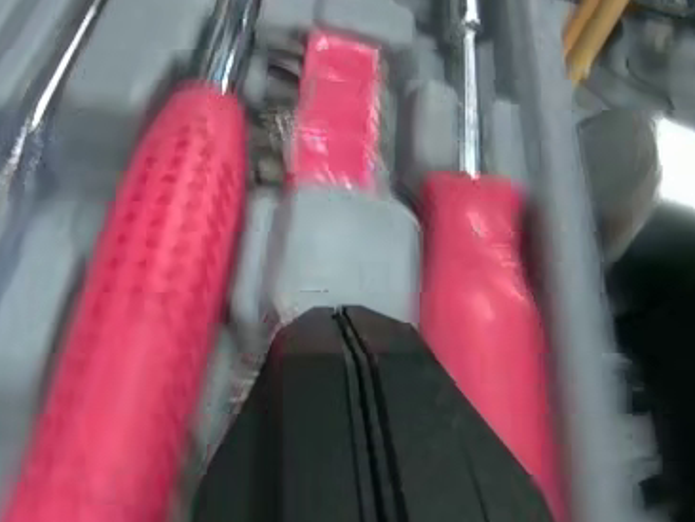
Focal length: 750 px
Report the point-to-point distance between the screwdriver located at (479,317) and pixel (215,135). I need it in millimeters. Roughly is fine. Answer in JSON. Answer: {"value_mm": 57}
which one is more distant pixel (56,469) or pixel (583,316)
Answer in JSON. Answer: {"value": "pixel (583,316)"}
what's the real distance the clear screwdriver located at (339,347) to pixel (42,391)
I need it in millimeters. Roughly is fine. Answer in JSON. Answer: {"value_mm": null}
